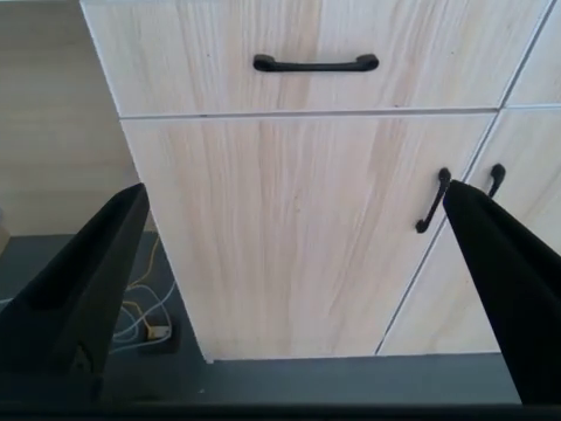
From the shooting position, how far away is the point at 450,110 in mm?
461

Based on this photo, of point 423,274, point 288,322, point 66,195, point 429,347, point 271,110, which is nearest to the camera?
point 271,110

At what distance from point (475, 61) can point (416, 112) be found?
0.078 meters

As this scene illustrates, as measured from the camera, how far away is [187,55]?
38.9cm

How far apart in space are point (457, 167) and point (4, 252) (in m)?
1.451

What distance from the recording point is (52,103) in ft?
3.233

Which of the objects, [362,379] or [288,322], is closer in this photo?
[288,322]

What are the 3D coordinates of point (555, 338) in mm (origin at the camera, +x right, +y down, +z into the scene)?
(54, 25, 76)

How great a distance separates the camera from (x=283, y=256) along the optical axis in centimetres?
66.8

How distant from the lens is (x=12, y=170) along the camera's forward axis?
1140 millimetres

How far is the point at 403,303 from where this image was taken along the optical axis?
0.820m

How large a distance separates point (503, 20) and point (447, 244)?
378mm

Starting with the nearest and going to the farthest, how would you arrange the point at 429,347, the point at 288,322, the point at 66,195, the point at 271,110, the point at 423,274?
the point at 271,110 < the point at 423,274 < the point at 288,322 < the point at 429,347 < the point at 66,195

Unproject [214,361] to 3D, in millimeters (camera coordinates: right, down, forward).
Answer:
(-188, 431, 1091)

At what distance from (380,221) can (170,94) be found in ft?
1.198

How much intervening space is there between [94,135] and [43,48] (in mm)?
249

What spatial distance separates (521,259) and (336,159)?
1.383ft

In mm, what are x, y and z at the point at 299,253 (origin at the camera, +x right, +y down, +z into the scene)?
(33, 73, 661)

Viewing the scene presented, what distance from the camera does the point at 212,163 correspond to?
1.634 ft

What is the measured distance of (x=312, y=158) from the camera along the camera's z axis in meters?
0.502

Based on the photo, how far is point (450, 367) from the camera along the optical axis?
1.063m

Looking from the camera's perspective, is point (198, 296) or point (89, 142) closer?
point (198, 296)
